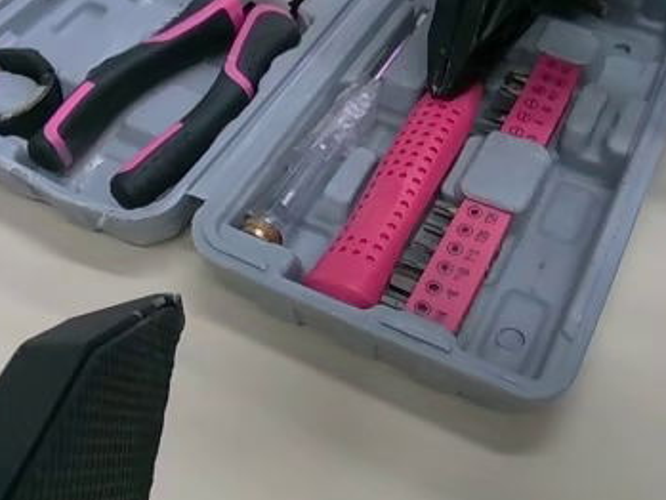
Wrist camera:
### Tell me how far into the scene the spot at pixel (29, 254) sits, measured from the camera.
The depth is 244 millimetres.

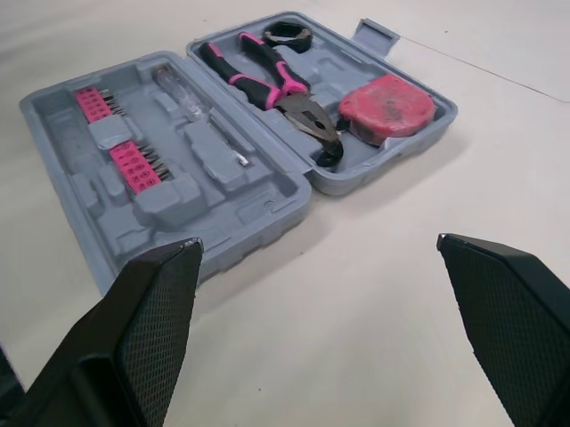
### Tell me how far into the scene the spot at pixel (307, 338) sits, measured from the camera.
The depth is 163 millimetres.

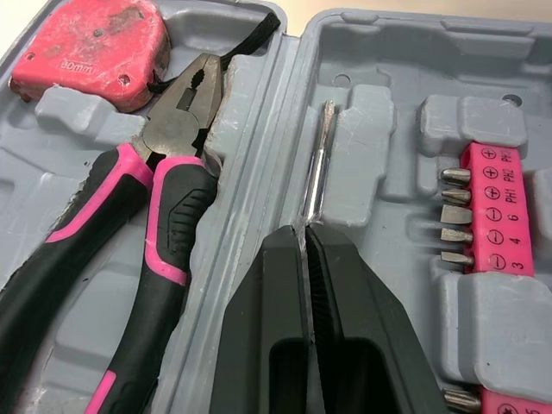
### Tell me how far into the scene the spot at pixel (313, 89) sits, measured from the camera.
The depth is 136 millimetres.

